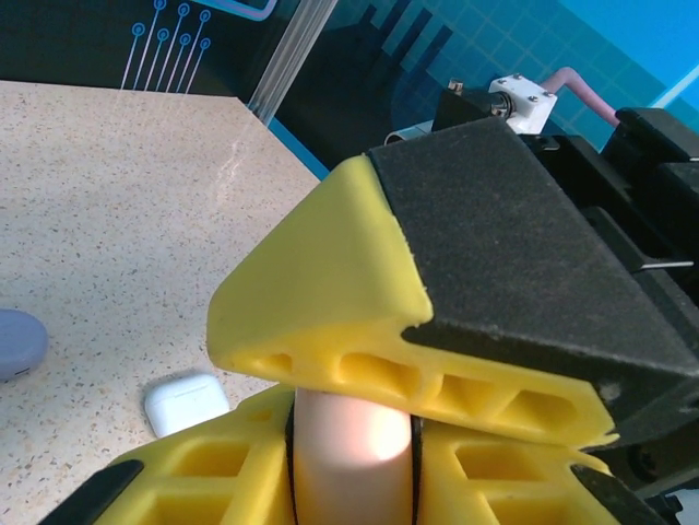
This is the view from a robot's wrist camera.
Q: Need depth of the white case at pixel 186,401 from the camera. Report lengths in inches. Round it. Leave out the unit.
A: 12
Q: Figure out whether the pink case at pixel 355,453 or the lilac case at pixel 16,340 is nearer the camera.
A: pink case
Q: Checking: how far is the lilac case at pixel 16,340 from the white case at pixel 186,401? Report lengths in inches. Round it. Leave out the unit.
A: 5
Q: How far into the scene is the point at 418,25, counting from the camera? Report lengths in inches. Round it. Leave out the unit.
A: 26
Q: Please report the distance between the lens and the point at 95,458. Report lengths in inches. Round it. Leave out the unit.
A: 11
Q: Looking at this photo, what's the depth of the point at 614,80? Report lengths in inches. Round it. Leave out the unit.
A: 22
